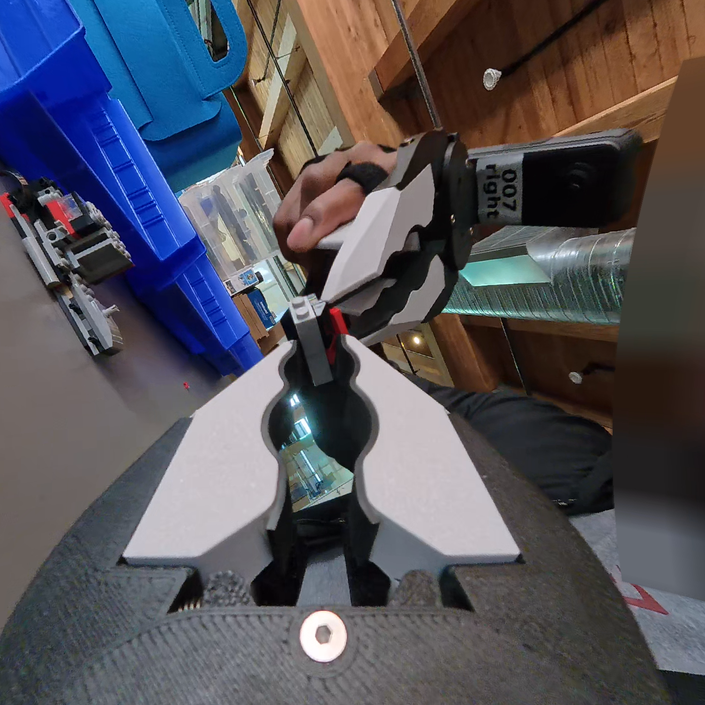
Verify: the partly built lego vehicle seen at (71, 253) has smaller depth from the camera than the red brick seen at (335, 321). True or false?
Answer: false
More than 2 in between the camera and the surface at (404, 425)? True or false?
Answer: true
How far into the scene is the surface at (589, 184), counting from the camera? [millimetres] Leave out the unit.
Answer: 214
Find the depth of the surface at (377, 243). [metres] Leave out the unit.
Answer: 0.165
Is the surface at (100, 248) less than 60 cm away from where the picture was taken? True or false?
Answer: true
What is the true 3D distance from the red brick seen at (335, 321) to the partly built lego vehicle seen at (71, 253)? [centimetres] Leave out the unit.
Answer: 20.6
